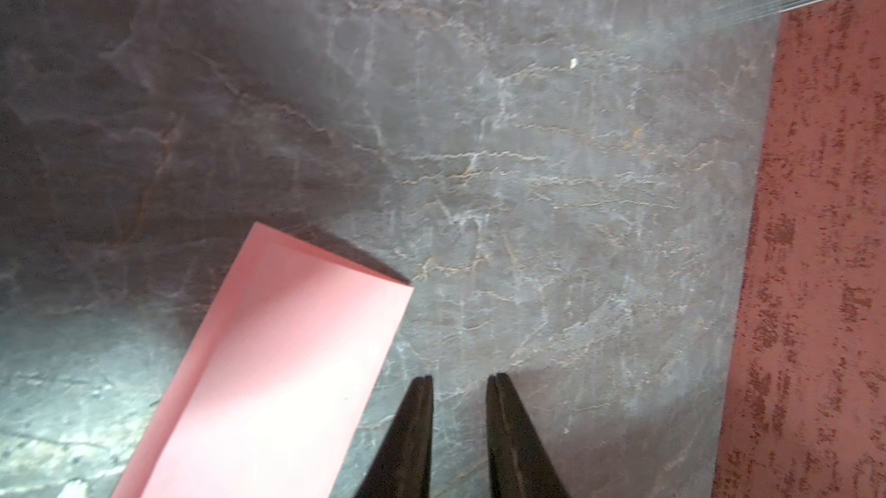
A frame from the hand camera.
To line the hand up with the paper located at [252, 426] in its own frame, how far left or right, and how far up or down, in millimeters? 77 mm to the left, then 39 mm down
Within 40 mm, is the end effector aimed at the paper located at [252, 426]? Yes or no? no
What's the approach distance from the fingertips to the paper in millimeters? 14 mm
